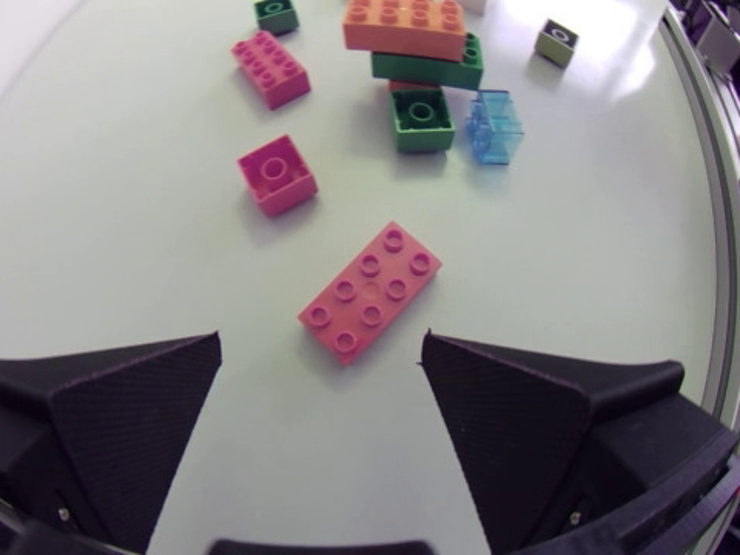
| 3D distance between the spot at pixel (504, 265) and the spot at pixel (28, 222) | 36.0 cm |
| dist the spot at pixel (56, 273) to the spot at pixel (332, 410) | 21.6 cm |
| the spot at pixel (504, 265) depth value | 17.4 cm |
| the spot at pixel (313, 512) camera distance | 14.5 cm |
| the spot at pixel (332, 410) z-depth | 15.9 cm |
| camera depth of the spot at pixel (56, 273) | 17.7 cm |
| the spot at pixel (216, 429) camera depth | 15.5 cm |
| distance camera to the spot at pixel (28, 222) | 18.8 cm |
